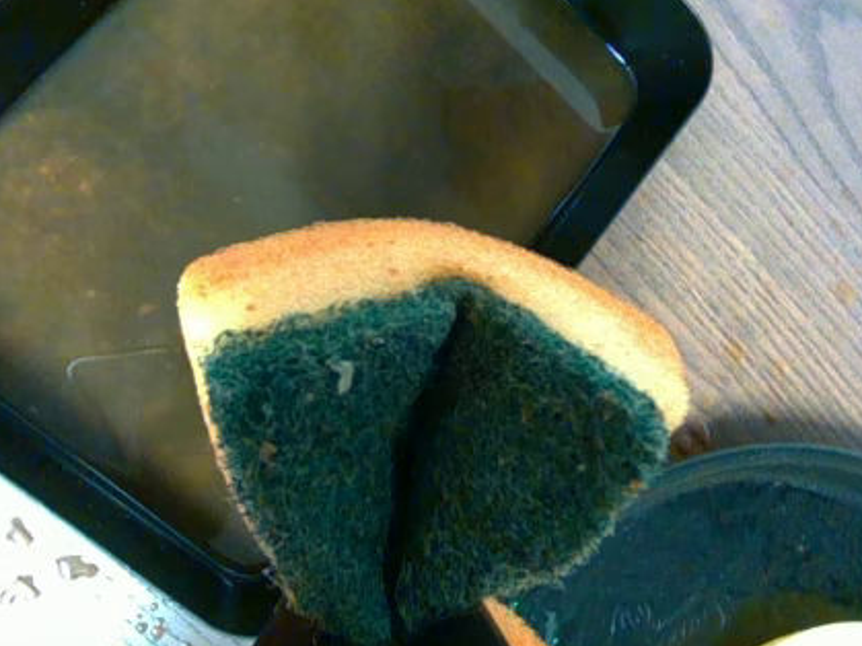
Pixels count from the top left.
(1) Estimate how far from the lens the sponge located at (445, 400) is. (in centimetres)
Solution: 6.7 centimetres
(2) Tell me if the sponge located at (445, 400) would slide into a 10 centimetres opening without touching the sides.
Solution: Yes
